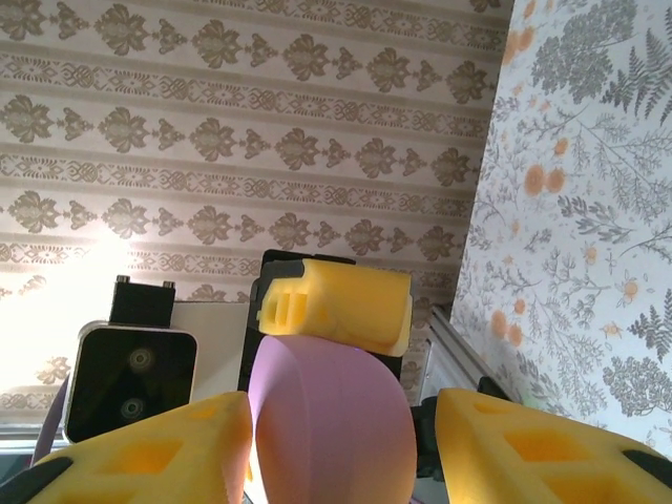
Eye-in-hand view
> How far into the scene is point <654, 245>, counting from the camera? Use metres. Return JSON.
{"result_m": 0.350}
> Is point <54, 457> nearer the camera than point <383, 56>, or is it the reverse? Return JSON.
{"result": "point <54, 457>"}
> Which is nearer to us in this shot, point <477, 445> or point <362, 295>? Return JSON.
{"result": "point <477, 445>"}
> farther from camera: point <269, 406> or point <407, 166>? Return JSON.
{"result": "point <407, 166>"}
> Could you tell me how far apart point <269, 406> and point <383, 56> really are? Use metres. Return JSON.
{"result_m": 0.670}
